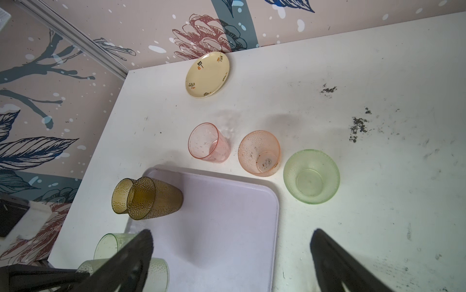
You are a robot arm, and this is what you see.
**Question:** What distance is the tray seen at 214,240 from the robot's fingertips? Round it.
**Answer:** 0.28 m

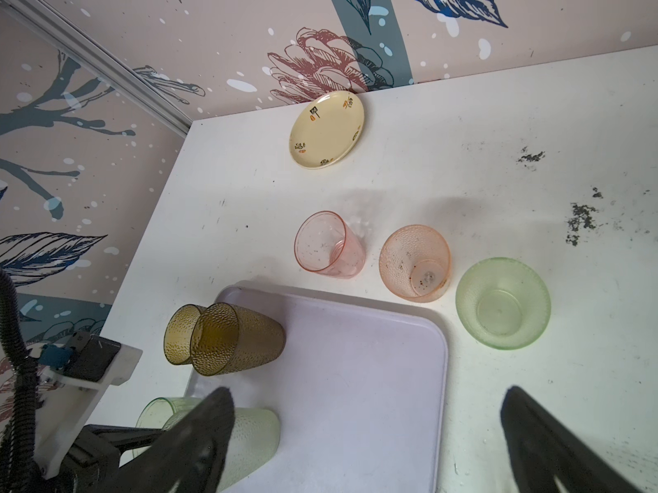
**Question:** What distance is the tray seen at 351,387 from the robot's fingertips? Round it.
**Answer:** 0.27 m

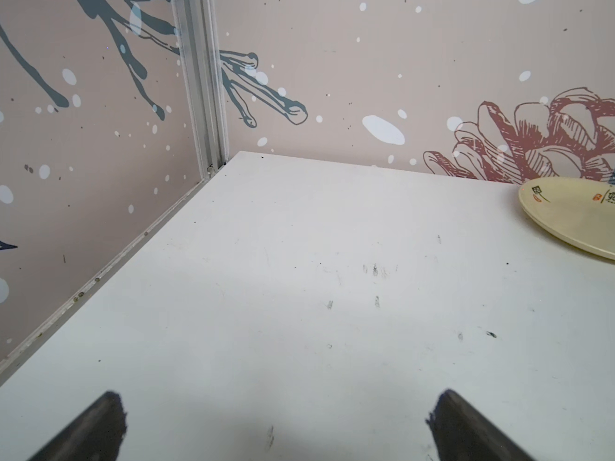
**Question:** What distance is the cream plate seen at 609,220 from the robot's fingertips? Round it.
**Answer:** 0.44 m

